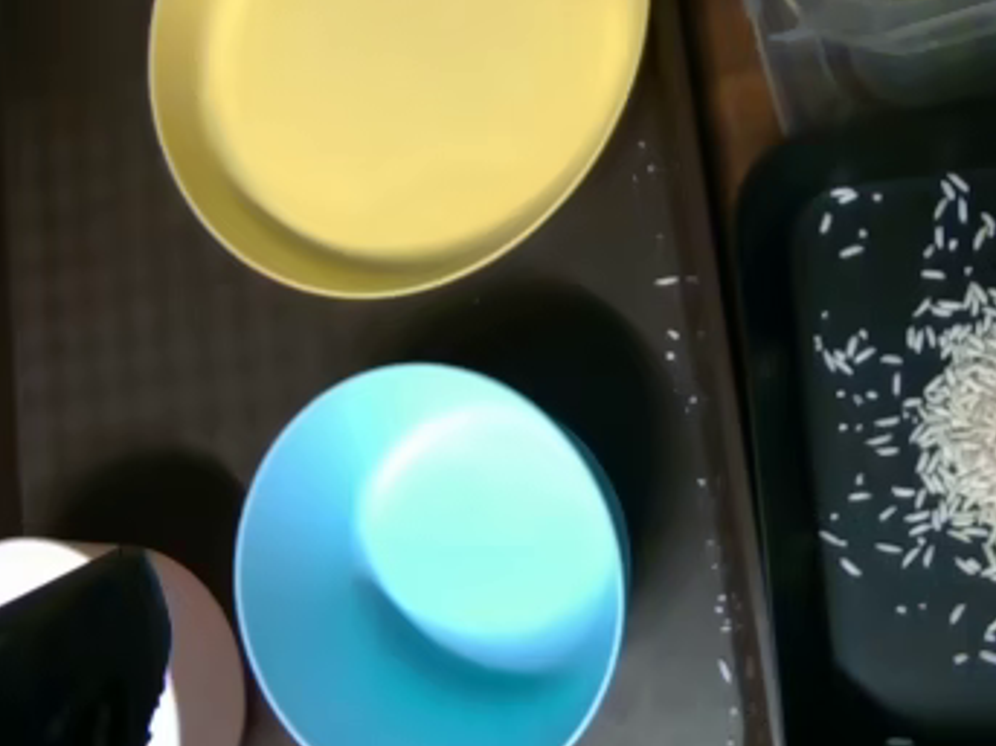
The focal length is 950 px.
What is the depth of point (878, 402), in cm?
27.0
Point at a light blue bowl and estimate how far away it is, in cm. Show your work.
Pixel: (431, 561)
Edge pixels: (236, 586), (625, 586)
Span in the image = 625 − 236 = 389 px
Physical span ≈ 11.3 cm
Distance from the camera = focal length × physical span / span in the image = 950 × 11.3 / 389 = 27.6 cm
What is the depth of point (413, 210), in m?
0.317
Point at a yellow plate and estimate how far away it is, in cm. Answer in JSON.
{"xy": [399, 21], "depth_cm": 32.5}
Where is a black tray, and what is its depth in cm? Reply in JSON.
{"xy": [907, 732], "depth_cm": 26.1}
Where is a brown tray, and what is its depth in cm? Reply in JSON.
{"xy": [146, 358], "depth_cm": 34.6}
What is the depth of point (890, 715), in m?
0.263
